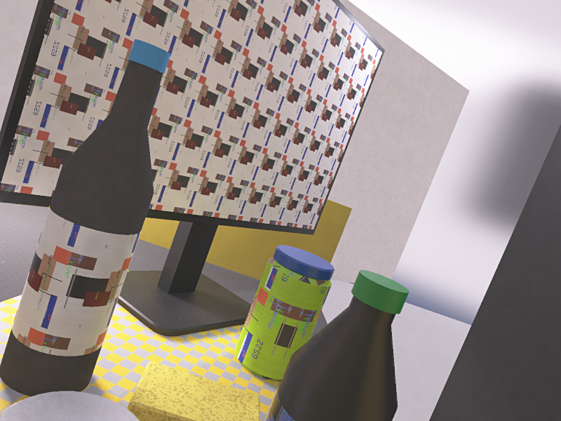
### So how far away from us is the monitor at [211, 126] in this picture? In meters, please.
0.605

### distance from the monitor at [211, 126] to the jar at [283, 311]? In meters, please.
0.252

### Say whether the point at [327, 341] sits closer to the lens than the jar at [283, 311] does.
yep

